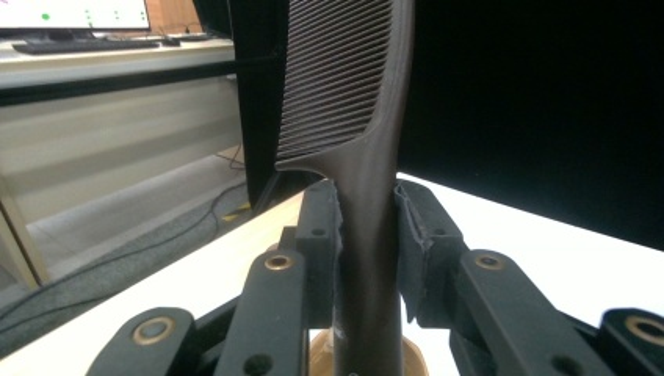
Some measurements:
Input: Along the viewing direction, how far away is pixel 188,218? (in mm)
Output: 1528 millimeters
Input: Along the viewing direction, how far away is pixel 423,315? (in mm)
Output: 80 millimeters
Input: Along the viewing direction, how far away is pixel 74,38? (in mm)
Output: 1248 millimeters
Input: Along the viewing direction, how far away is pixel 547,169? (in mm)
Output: 543 millimeters
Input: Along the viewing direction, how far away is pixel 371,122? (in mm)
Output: 99 millimeters
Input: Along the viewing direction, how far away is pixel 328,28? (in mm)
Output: 123 millimeters
